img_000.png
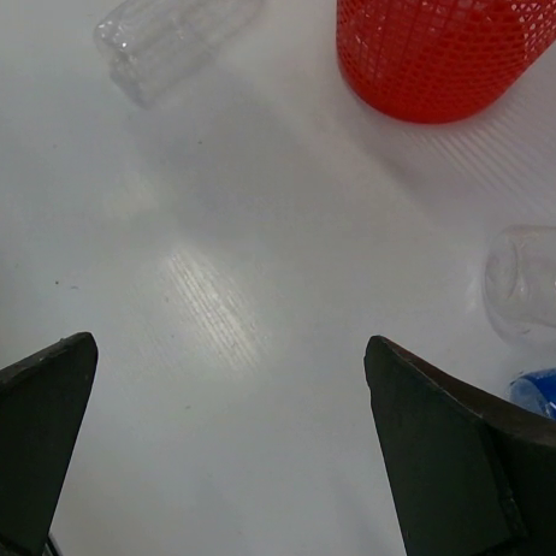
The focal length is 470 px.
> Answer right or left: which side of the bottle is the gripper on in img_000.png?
left
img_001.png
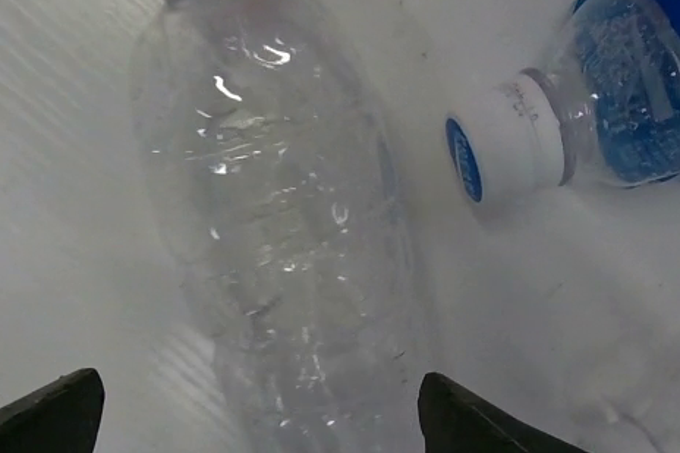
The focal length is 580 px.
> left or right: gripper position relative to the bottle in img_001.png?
left
